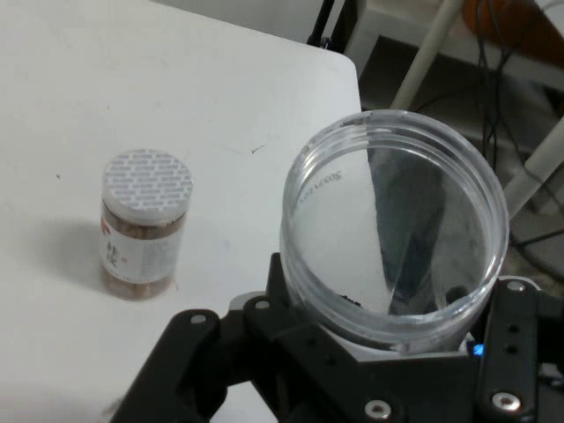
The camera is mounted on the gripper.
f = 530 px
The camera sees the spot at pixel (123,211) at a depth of 37.3 cm.
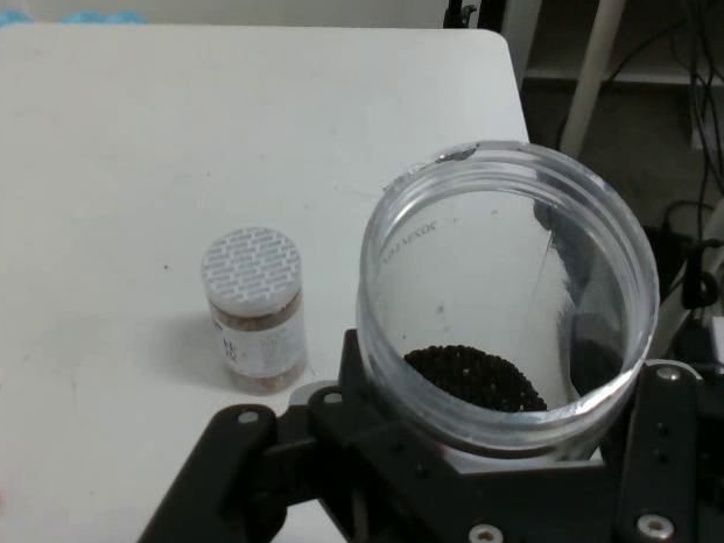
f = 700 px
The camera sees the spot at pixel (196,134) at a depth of 70.9 cm.
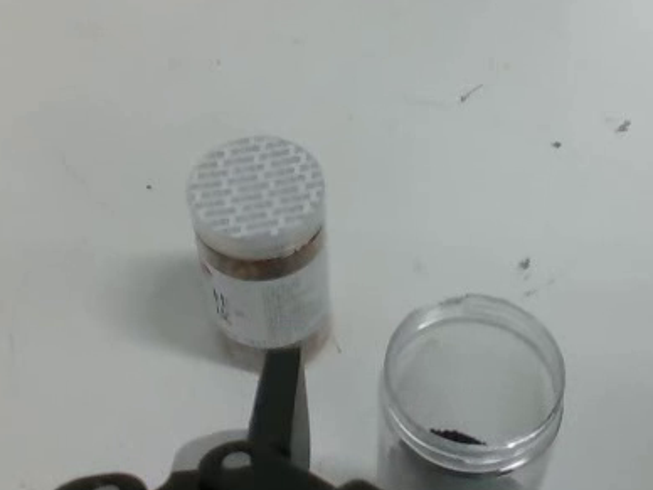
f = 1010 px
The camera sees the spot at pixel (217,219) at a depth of 45.7 cm.
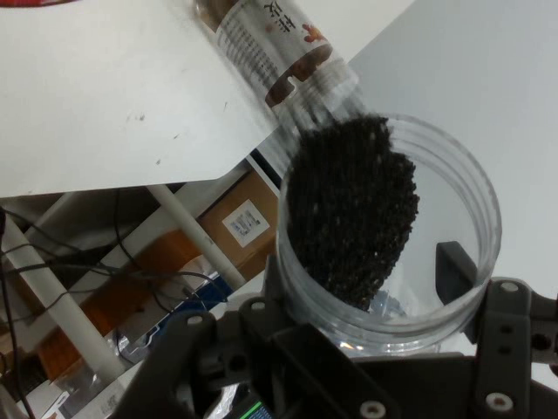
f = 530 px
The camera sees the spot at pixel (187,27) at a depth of 40.6 cm.
